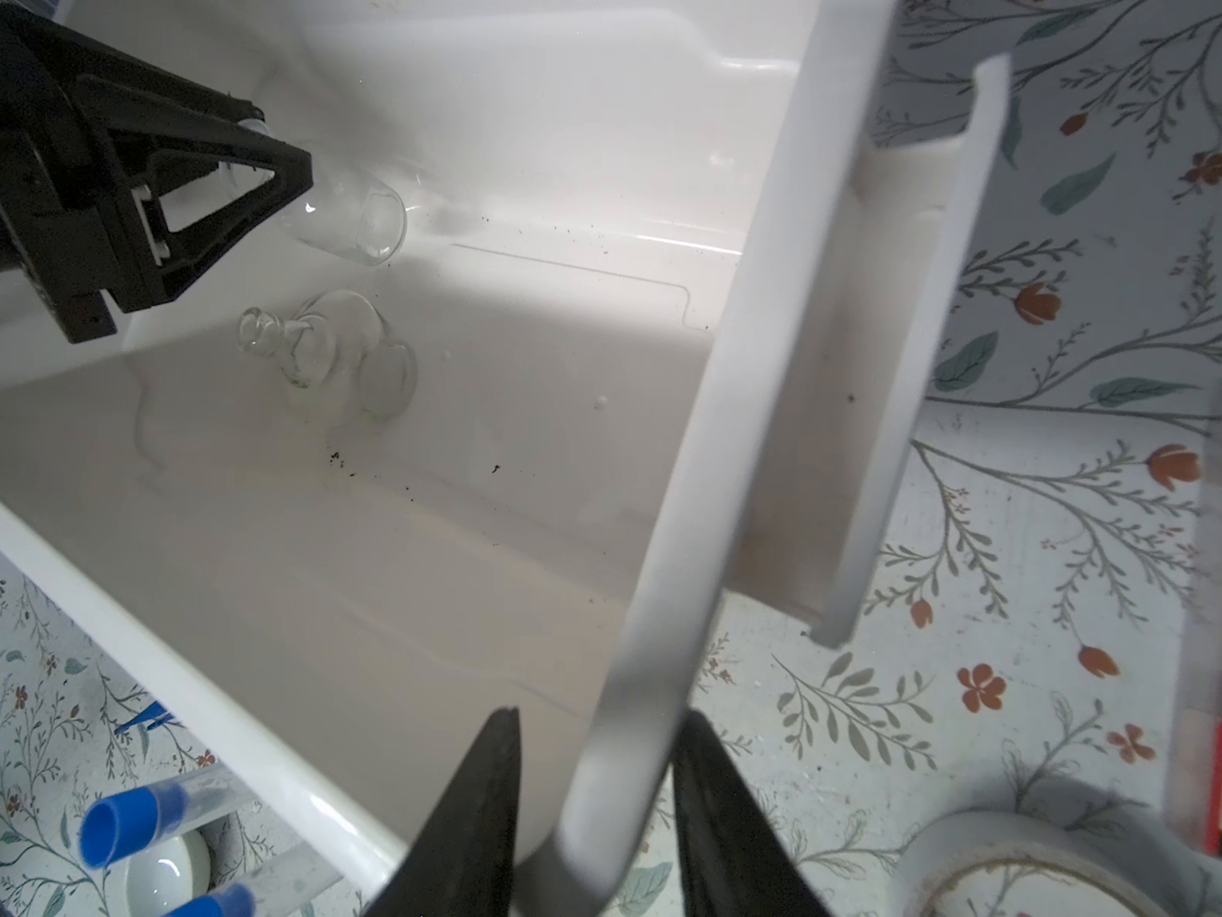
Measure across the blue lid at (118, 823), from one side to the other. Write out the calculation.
Physical span: about 1.6 cm
Opposite edges: (106, 797), (132, 853)
Apparent span = sqrt((132 - 106)^2 + (853 - 797)^2) = 62 px
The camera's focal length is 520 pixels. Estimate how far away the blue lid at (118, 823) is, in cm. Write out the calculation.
Depth = focal length * physical span / apparent span = 520 * 1.6 / 62 = 13.4 cm
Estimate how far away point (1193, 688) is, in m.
0.180
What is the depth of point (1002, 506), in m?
0.210
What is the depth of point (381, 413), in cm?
33.4
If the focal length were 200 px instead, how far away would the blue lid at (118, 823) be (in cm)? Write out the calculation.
Depth = focal length * physical span / apparent span = 200 * 1.6 / 62 = 5.2 cm
